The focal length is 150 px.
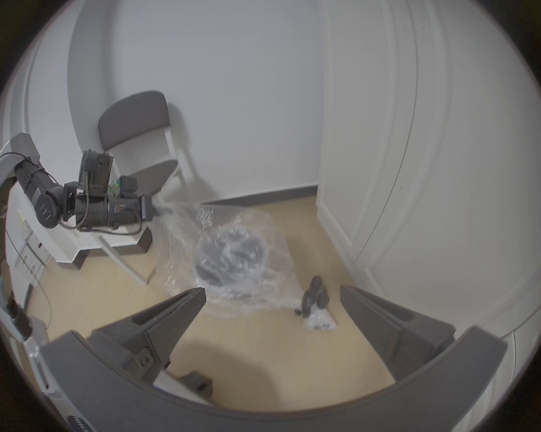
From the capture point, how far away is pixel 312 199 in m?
0.991

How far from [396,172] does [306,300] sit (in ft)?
1.395

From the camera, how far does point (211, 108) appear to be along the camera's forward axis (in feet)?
1.869

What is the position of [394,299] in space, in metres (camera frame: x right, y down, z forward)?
(0.331, 0.221, 0.283)

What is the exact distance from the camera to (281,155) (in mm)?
789

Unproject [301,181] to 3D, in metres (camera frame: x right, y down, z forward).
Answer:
(0.198, -0.224, 0.919)

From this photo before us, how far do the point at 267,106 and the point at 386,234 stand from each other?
2.377 ft

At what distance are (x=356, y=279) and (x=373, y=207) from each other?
0.303 m

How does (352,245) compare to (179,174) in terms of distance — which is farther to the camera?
(179,174)

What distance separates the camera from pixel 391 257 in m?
0.300

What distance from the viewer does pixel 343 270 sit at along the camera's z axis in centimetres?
57.4

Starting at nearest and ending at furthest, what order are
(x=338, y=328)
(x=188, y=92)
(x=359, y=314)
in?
1. (x=359, y=314)
2. (x=338, y=328)
3. (x=188, y=92)

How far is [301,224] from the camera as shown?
812 mm

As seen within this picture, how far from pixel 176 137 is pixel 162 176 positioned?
0.352 meters

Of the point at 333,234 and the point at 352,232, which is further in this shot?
the point at 333,234

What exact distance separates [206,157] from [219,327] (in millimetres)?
796

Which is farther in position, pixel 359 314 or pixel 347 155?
pixel 347 155

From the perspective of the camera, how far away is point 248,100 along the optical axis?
578mm

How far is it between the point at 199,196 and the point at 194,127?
0.409 metres

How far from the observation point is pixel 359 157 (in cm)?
36.6

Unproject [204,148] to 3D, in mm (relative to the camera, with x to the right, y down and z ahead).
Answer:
(-351, -358, 689)

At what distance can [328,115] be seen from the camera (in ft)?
1.507

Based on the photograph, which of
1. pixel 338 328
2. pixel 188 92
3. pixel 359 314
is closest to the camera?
pixel 359 314
